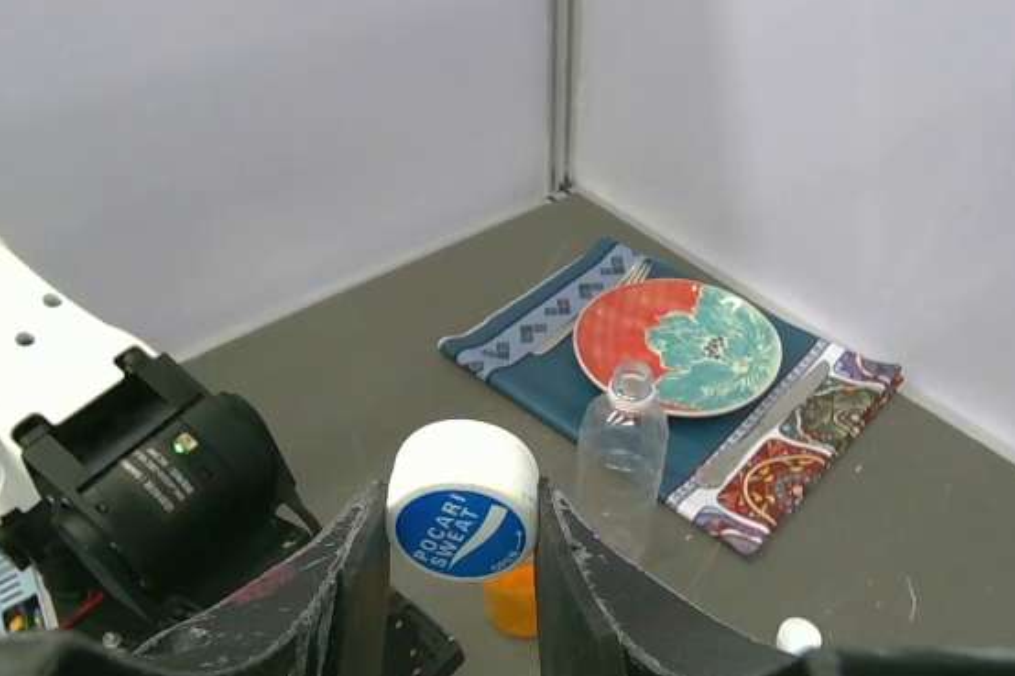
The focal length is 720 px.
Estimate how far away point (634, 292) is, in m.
0.842
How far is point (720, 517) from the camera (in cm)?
63.4
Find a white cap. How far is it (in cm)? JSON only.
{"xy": [799, 634], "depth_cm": 54.9}
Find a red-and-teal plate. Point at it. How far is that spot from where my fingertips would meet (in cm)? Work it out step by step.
Where the fingertips would meet: pixel (465, 499), depth ≈ 14.9 cm
Red-and-teal plate: pixel (709, 348), depth ≈ 77.7 cm
Ahead = object depth − fingertip depth = 77.7 − 14.9 = 62.8 cm
Right of the fingertips ≈ 24.9 cm
Down from the fingertips ≈ -7.7 cm
Total distance = √(ahead² + right² + down²) = √(62.8² + 24.9² + (-7.7)²) = 68.0 cm
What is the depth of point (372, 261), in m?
0.999
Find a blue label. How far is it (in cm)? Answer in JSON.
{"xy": [460, 534], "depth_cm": 13.4}
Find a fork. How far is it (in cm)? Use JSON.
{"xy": [640, 268], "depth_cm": 89.5}
